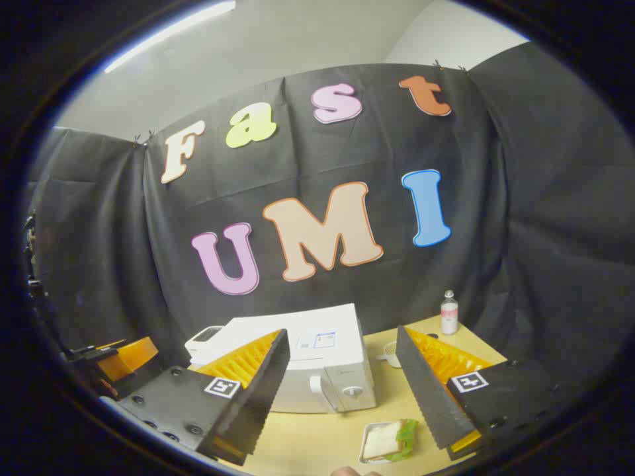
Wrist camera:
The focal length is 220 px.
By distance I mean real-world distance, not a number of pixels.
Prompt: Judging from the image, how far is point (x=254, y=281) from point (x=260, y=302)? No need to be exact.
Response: 4 inches

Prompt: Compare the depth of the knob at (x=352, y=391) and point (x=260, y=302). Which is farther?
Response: Point (x=260, y=302)

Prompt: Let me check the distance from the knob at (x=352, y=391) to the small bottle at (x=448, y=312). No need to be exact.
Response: 17 inches

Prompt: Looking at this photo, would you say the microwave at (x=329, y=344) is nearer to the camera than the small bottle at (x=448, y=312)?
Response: Yes

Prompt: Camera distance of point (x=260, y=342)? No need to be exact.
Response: 5 inches

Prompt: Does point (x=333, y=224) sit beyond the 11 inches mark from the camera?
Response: Yes

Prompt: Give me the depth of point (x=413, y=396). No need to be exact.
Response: 14 inches

